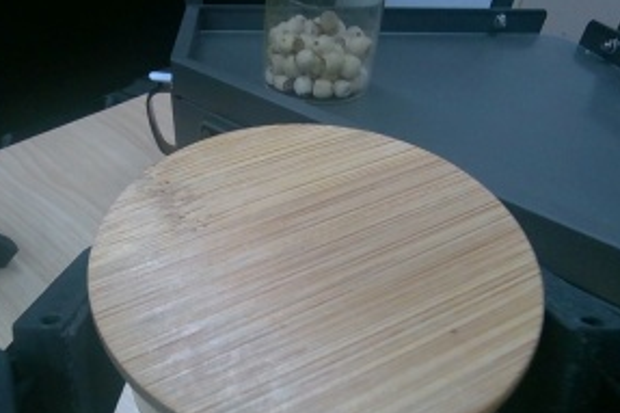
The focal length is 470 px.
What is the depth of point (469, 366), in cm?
6.0
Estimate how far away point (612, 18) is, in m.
1.161
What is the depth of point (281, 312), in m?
0.066
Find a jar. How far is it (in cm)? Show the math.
Pixel: (314, 299)
Opposite edges: (91, 308), (543, 308)
Span in the image = 543 - 91 = 452 px
True span ≈ 6.4 cm
Depth = focal length × true span / span in the image = 470 × 6.4 / 452 = 6.7 cm
